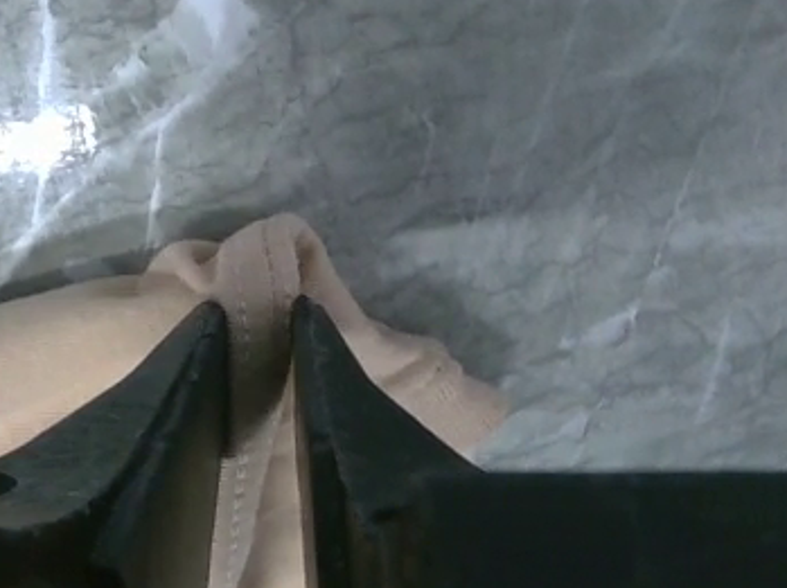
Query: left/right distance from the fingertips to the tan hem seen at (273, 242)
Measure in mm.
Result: right 2 millimetres
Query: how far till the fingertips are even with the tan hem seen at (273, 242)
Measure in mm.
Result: 17 millimetres
